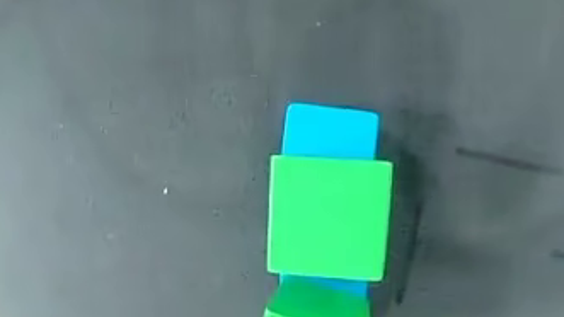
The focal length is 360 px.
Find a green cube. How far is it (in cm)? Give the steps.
Position in the image: (329, 203)
Endpoints: (270, 215), (387, 221)
Size in pixels = √((387 - 270)² + (221 - 215)²) = 117 px
Physical size ≈ 2.8 cm
Depth = focal length · physical size / size in pixels = 360 · 2.8 / 117 = 8.6 cm
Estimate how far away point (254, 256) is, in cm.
15.2
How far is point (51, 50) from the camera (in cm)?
14.8
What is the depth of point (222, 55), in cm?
14.0
